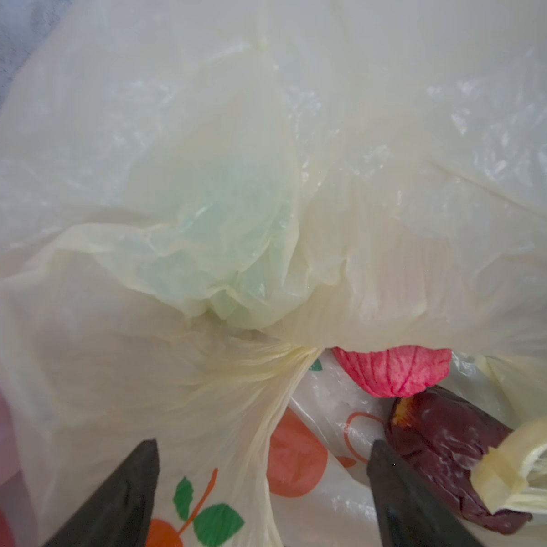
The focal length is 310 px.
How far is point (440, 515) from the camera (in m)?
0.064
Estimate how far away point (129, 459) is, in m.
0.083
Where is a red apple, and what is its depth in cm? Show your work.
Location: (397, 374)
Endpoints: (345, 371), (449, 371)
Span in the image = 449 - 345 = 104 px
True span ≈ 5.4 cm
Depth = focal length * true span / span in the image = 310 * 5.4 / 104 = 16.1 cm
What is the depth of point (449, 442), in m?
0.167
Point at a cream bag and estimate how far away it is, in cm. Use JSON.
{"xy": [164, 141], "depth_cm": 8.0}
